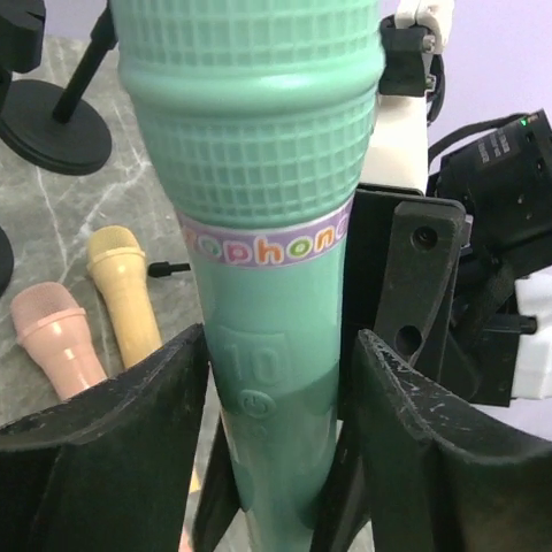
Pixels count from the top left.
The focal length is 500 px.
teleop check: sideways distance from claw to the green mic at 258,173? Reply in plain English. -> 1 mm left or so.
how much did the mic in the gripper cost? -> can't tell from the photo
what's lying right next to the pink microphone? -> a yellow microphone
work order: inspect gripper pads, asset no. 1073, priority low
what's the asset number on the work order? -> 1073
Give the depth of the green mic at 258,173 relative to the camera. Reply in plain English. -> I'd say 82 mm.
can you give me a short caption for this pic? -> A robot gripper holds a mint green toy microphone above a grey marbled surface.
